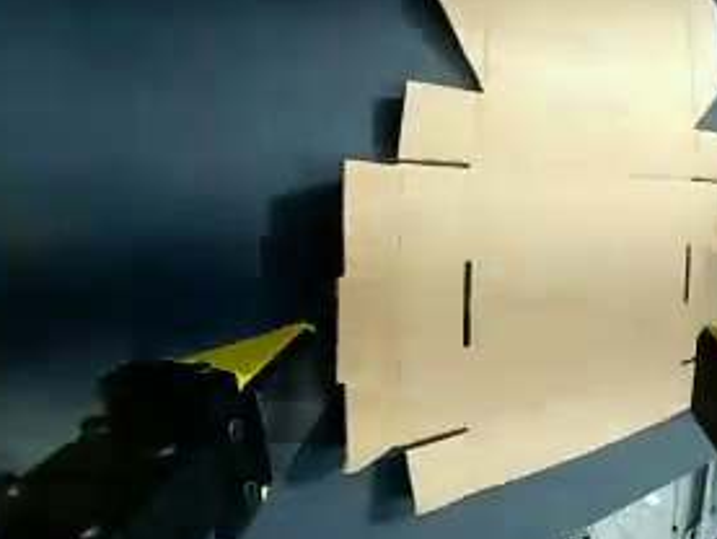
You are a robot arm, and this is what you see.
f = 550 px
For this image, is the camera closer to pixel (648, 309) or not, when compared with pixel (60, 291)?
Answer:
No.
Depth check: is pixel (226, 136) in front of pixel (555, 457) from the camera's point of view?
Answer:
Yes.
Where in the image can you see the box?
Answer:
(557, 180)
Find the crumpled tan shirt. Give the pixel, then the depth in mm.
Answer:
I can't spot any crumpled tan shirt.
